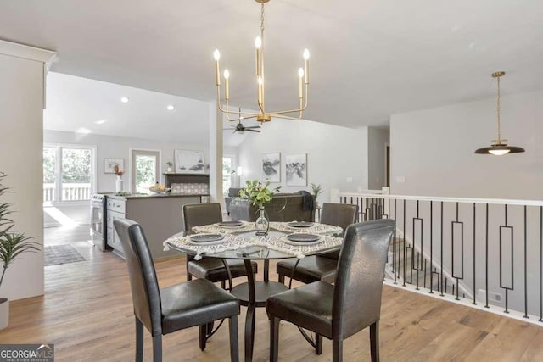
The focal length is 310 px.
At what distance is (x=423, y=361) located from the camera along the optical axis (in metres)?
1.95

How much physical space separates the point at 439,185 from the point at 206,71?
4130 mm

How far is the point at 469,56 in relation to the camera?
2969 millimetres

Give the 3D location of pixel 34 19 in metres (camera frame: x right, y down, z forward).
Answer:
(-1.76, -1.20, 2.33)

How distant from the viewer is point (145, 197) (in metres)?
4.35

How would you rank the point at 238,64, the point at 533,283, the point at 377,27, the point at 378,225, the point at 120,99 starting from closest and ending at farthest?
the point at 378,225
the point at 377,27
the point at 238,64
the point at 533,283
the point at 120,99

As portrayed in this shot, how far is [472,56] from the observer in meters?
2.97

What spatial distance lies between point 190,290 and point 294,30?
2043 millimetres

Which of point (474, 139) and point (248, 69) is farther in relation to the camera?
point (474, 139)

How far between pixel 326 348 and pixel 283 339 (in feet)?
1.01

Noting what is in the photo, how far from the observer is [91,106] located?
24.0ft

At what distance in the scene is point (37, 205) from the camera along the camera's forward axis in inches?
115

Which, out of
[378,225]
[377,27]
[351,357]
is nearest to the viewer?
[378,225]

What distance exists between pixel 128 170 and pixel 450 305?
833 cm

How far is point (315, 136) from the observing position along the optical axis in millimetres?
8531

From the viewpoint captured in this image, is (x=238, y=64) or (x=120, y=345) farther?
(x=238, y=64)

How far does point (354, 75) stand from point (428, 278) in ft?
11.6

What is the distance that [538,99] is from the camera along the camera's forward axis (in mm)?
4176

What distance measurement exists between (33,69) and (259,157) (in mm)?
7601

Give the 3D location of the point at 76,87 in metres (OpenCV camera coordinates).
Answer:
(-4.15, -1.99, 6.68)

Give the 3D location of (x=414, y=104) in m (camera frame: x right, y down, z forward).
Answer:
(2.27, -1.21, 4.97)

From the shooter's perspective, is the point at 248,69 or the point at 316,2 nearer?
the point at 316,2

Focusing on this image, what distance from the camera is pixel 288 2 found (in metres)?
2.07
